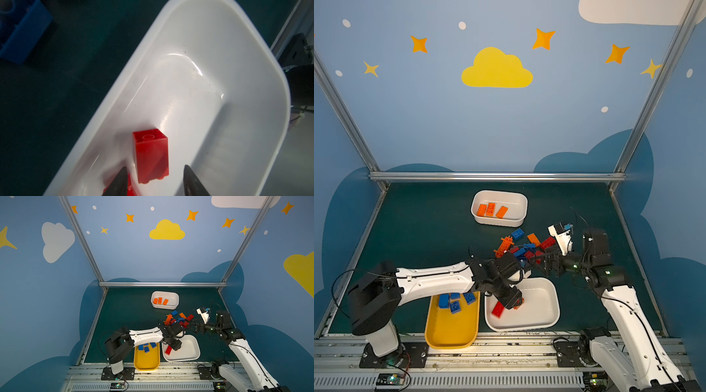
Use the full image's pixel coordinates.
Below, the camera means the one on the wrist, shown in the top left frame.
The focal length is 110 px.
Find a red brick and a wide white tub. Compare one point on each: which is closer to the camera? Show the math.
Red brick: at (149, 153), depth ≈ 10.3 cm
Wide white tub: at (203, 85), depth ≈ 14.7 cm
Depths: 10.3 < 14.7
Closer to the camera: red brick
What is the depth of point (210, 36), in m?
0.103
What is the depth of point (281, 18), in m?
0.192
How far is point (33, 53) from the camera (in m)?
0.095
